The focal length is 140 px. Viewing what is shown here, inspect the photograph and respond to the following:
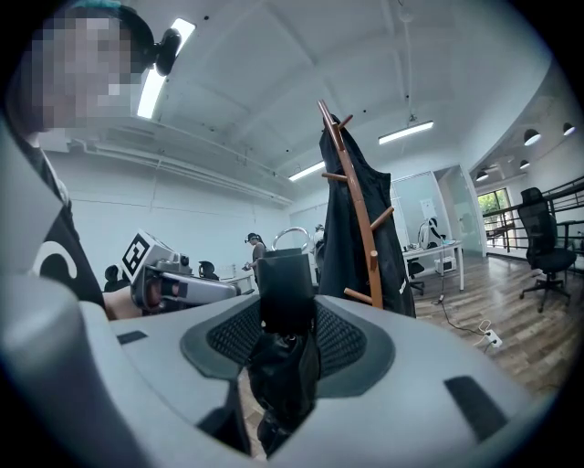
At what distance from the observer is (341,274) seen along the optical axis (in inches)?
17.97

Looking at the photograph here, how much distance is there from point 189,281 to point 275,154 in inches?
153.67

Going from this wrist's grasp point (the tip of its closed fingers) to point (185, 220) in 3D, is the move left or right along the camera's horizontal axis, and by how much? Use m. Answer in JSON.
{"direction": "left", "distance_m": 1.976}

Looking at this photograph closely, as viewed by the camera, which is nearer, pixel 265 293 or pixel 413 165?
pixel 265 293

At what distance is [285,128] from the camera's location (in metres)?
2.657

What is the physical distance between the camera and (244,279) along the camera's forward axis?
8.276ft

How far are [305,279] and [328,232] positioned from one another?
1.397ft

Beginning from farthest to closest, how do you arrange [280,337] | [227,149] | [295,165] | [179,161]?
[295,165] > [227,149] > [179,161] > [280,337]

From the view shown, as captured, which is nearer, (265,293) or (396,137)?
(265,293)

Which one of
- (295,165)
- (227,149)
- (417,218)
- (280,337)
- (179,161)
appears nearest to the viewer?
(280,337)

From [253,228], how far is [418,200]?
4.347 meters

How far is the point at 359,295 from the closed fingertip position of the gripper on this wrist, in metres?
0.357

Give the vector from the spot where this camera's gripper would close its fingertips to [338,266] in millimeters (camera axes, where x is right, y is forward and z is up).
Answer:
(170, 353, -70)

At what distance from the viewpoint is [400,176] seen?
2.965 m

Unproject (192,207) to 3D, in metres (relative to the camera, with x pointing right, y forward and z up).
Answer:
(-1.949, 2.353, 0.456)

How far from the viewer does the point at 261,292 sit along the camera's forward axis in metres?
0.091

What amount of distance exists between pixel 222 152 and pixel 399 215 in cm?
453.0

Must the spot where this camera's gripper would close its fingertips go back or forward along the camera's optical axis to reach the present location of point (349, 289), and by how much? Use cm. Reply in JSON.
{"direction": "forward", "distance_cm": 27.5}

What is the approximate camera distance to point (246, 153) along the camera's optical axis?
3050mm

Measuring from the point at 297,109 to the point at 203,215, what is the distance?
9.345 feet

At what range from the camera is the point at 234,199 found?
3.222 m

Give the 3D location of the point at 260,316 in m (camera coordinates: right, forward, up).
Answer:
(-0.023, 0.091, -0.063)

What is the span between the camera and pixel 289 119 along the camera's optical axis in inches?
96.14

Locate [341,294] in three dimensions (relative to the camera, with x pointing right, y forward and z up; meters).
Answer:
(0.174, 0.443, -0.223)

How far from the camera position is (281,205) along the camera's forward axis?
4.697 m

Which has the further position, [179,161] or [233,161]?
[233,161]

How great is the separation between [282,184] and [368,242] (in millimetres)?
4401
